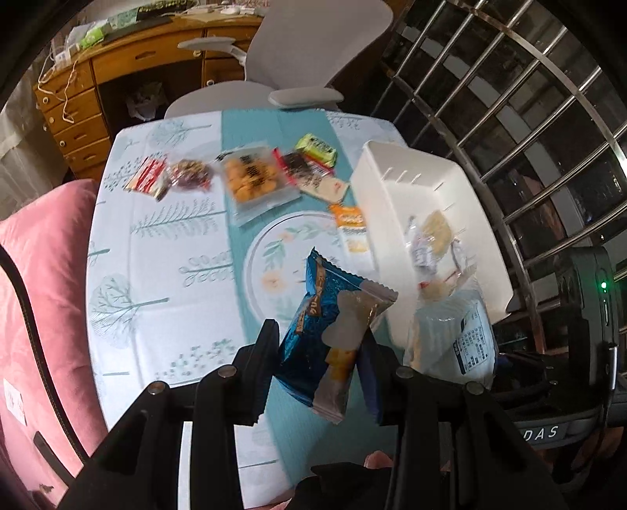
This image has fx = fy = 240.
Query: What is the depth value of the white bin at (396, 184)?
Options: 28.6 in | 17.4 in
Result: 17.4 in
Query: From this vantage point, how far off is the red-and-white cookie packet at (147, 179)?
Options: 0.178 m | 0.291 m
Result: 0.291 m
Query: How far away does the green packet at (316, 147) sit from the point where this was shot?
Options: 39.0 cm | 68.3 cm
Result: 39.0 cm
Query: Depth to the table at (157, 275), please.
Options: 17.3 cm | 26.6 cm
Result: 26.6 cm
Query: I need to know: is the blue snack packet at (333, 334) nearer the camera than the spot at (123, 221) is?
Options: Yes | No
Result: Yes
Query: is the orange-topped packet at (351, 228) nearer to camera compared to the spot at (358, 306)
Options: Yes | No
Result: No
